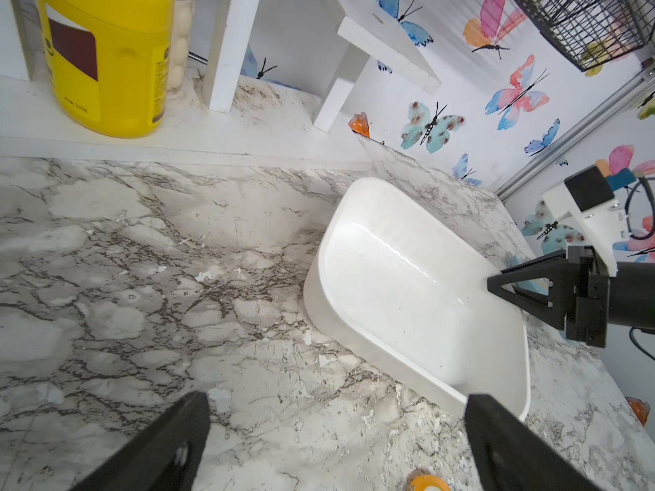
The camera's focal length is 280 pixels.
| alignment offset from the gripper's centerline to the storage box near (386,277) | Right 5.9cm; down 8.3cm. |
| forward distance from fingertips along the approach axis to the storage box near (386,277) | 21.1cm. |
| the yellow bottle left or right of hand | Left. |
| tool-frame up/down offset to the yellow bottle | Up 10.9cm. |
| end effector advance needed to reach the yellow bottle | 15.4cm. |
